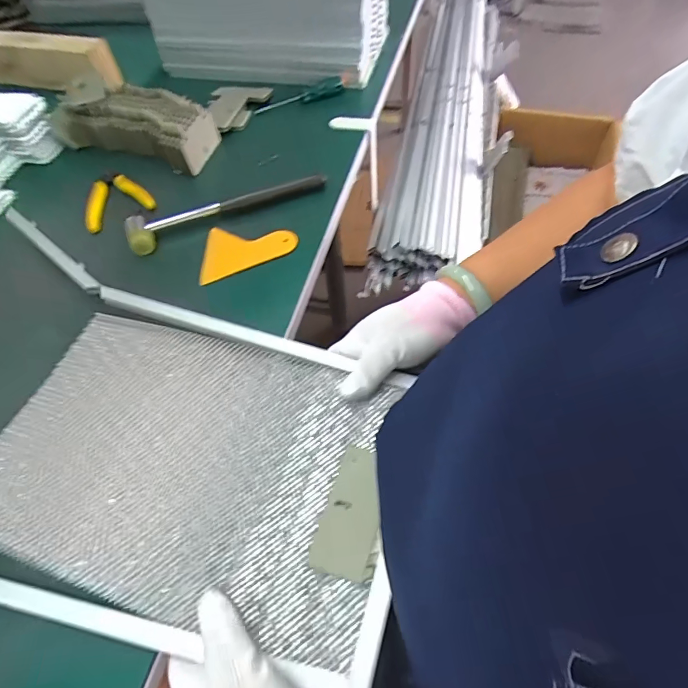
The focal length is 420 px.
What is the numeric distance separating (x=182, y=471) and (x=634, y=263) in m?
0.34

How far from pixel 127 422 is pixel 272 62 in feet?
1.87

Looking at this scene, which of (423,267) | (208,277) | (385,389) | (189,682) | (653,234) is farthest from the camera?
(423,267)

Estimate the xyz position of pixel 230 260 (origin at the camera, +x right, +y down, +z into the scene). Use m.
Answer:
(-0.133, -0.098, 0.494)

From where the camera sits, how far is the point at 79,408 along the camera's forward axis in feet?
1.21

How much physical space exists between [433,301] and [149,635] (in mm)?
293

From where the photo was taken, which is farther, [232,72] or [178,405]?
[232,72]

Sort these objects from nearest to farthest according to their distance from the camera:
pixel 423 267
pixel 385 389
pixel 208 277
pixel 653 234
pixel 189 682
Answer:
pixel 653 234, pixel 189 682, pixel 385 389, pixel 208 277, pixel 423 267

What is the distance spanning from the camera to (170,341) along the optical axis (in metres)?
0.39

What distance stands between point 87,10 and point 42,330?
0.89 meters

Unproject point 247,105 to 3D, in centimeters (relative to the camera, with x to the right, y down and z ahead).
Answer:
(-14.4, -35.5, 62.8)

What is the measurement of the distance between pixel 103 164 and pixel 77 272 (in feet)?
0.89

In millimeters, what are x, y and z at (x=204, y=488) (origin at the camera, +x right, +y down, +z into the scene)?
(-112, 115, 337)

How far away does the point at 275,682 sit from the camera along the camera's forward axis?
0.21m

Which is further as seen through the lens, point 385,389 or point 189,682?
point 385,389

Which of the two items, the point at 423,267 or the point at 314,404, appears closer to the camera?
the point at 314,404

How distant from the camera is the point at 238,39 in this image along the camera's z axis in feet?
2.07

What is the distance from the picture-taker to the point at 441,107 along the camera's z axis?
80.2 centimetres

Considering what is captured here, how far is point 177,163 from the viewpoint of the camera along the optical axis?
0.55 metres

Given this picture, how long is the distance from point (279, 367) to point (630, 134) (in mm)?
292

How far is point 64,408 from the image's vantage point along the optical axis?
0.37 metres

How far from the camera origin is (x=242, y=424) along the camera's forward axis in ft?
1.18

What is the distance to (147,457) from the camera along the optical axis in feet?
1.15
